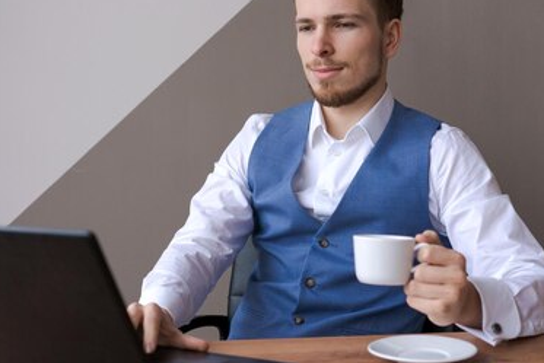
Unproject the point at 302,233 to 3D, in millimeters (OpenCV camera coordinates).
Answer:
(64, 110, 1799)

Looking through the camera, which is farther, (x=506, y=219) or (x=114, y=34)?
(x=114, y=34)

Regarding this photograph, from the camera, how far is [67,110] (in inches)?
88.3

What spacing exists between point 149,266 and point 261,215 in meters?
0.55

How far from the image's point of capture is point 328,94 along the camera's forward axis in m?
1.83

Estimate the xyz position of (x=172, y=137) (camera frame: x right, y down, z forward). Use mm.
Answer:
(-267, -118, 2264)

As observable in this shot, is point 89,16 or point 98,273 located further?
point 89,16

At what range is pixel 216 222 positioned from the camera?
6.10ft

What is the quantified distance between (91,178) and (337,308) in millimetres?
847

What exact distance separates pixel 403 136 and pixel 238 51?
64 centimetres

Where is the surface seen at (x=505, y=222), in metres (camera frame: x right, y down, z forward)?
(0.44, 0.08, 1.64)

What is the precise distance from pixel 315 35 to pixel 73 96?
758 millimetres

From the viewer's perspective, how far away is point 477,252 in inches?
64.2

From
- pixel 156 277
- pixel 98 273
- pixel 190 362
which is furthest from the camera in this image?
pixel 156 277

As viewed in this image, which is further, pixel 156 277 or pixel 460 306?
pixel 156 277

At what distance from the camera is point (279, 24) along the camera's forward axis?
2.25 meters

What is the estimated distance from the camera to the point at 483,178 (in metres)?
1.75

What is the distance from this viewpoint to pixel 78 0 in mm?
2217

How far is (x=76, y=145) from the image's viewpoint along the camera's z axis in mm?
2254

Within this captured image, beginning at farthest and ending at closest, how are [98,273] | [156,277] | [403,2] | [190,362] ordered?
[403,2] > [156,277] > [190,362] > [98,273]

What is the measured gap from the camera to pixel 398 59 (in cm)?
226

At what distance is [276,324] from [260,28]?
0.85 metres

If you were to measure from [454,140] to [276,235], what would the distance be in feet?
1.39
